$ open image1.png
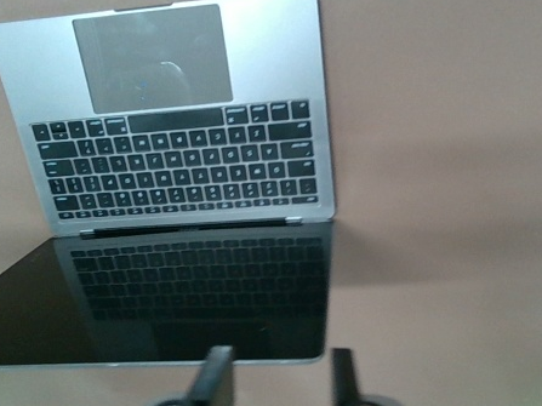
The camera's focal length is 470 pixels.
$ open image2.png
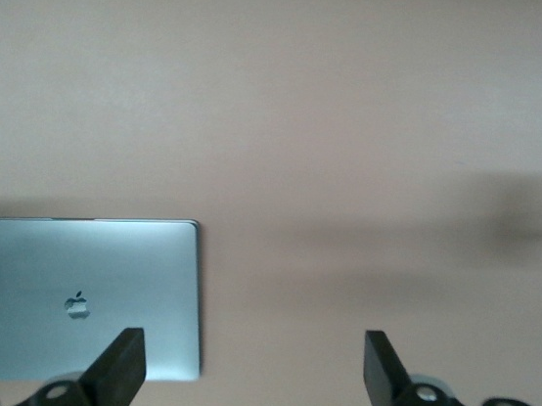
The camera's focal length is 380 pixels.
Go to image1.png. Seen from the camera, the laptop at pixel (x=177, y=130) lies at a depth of 460 mm.
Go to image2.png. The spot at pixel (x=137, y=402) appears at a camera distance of 511 mm.
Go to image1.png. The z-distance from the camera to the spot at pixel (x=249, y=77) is 430 mm.
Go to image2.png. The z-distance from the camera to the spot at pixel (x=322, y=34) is 448 mm.
